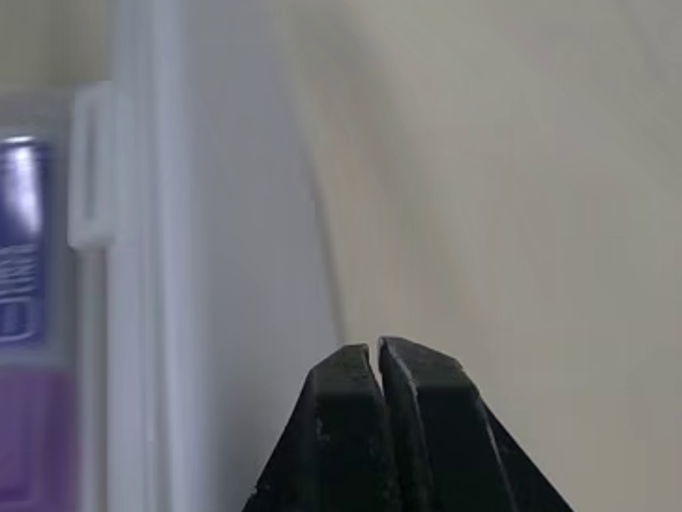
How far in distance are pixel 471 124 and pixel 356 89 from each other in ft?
0.135

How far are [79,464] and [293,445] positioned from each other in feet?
0.379

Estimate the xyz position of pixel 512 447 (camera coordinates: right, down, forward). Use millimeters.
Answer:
(17, 19, 72)

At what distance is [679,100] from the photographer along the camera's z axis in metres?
0.283

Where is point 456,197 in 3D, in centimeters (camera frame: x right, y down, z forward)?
(3.7, -1.8, 23.7)

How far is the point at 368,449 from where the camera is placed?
69 mm

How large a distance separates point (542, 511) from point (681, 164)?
230 mm

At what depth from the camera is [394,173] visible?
23.9 centimetres

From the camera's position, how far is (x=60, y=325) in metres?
0.188

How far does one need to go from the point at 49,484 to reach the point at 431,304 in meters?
0.112

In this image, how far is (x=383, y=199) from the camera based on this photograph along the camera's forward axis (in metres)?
0.232

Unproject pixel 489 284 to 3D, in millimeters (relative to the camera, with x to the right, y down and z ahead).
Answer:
(44, 9, 221)

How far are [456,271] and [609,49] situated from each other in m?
0.132

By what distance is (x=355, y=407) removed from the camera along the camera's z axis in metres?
0.074

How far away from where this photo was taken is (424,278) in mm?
218

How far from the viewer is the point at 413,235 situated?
22.6cm

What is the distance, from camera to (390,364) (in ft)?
0.278
